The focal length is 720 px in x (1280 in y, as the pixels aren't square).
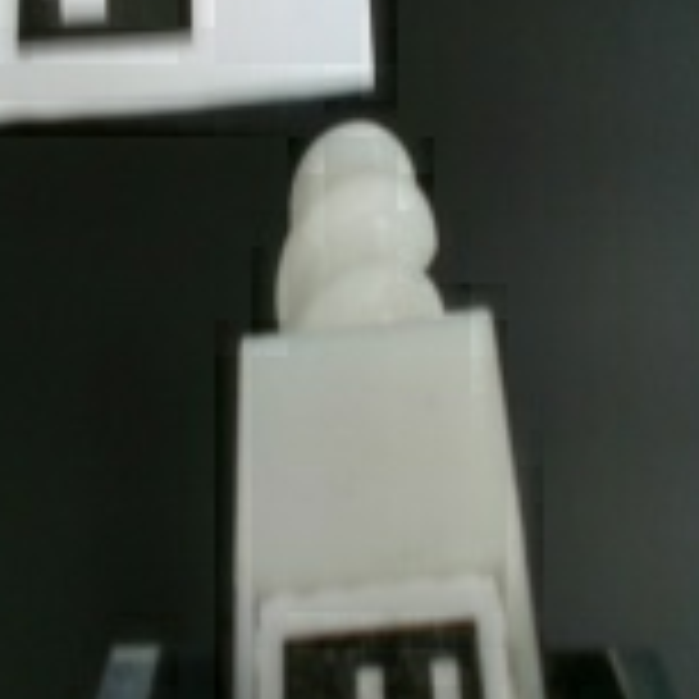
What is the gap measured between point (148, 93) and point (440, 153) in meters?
0.081

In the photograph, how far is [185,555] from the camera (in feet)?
0.590

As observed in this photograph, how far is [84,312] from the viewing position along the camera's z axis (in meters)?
0.187

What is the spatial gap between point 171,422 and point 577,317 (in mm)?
108

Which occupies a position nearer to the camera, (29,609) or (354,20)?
(29,609)

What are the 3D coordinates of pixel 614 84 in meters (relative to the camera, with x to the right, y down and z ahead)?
(0.074, -0.042, 0.203)

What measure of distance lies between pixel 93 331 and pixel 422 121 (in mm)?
94

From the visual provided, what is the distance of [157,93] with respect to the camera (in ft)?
0.643

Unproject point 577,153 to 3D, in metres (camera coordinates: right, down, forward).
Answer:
(0.063, -0.031, 0.200)

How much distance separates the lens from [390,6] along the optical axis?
20.3 cm

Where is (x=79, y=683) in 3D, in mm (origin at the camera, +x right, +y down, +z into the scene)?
(-65, 45, 175)

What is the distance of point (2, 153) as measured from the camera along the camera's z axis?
7.56 inches

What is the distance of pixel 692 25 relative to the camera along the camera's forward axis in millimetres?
207

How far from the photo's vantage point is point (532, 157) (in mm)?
199

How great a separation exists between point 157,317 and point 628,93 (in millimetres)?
134

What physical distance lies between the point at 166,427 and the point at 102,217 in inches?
1.46

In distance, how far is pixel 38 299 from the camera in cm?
18.7

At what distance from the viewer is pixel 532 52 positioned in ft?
0.668

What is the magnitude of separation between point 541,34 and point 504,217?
0.033 meters
